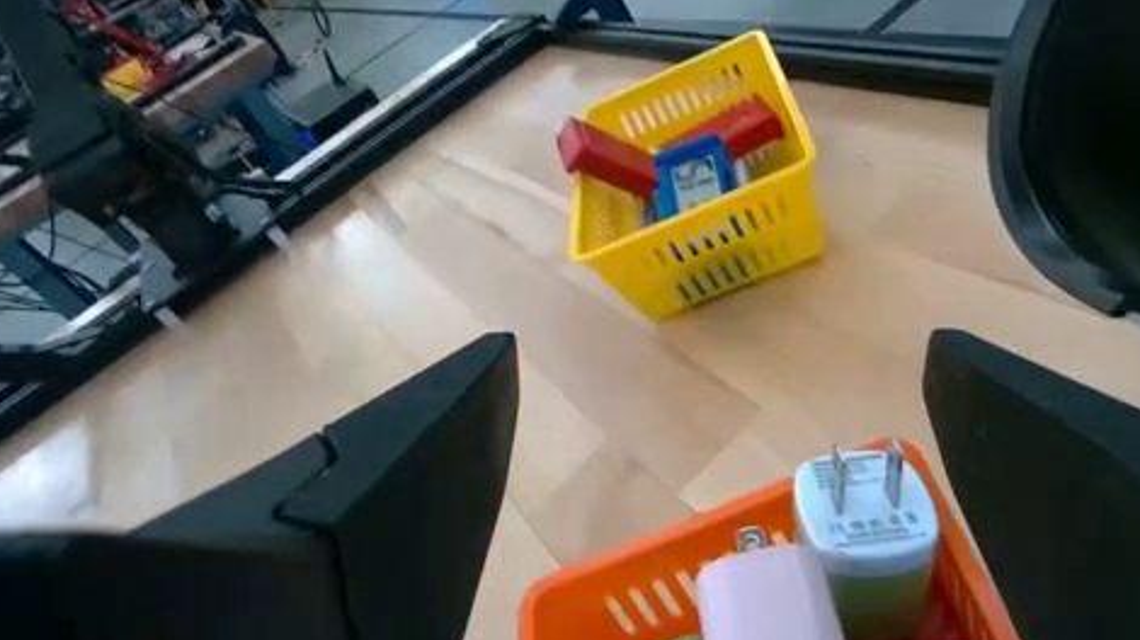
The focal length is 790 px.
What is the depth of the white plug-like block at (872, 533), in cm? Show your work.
Real size ≈ 4.5 cm
Endpoints: (834, 452), (918, 630)
Size in pixels = √((918 - 834)² + (630 - 452)²) = 197 px
Depth = focal length × real size / size in pixels = 790 × 4.5 / 197 = 18.0 cm
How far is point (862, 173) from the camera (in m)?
0.39
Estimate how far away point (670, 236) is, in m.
0.33
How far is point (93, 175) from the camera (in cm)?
60.0
